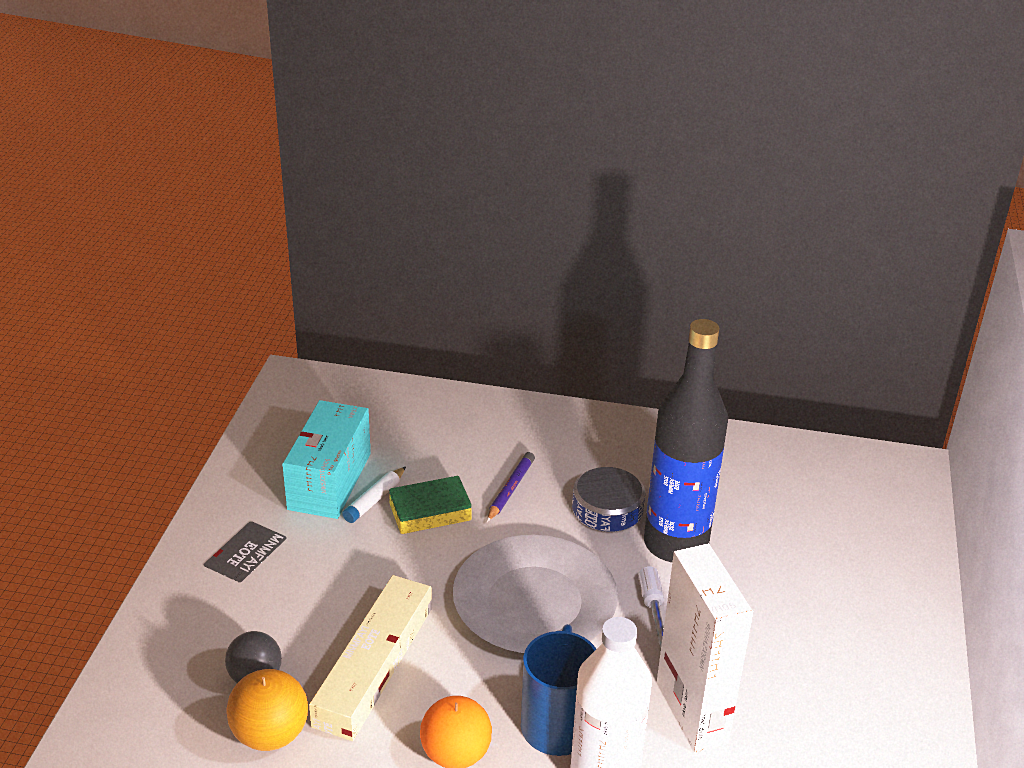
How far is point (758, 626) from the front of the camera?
147.1cm

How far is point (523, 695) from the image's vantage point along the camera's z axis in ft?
4.32

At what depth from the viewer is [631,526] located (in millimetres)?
1586

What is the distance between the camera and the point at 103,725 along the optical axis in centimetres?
134.3

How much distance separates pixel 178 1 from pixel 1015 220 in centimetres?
256.2

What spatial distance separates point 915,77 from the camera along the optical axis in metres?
1.58

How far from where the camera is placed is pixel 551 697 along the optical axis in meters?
1.28

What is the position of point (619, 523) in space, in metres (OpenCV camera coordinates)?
(0.125, 0.162, 1.573)

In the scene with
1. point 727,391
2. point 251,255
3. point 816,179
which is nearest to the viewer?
point 816,179

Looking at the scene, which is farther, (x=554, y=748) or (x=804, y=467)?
(x=804, y=467)

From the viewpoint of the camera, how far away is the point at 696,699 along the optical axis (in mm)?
1302

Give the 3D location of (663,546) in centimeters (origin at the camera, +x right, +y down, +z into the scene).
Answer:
(17.2, 18.5, 153.8)

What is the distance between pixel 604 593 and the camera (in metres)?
1.49

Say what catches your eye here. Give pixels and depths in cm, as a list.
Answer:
- sponge (430, 504): 157.7 cm
- marker (372, 495): 160.1 cm

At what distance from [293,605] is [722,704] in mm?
481

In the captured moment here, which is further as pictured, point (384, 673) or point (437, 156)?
point (437, 156)

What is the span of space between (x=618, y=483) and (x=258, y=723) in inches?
20.78

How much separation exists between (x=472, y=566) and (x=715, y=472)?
0.29 m
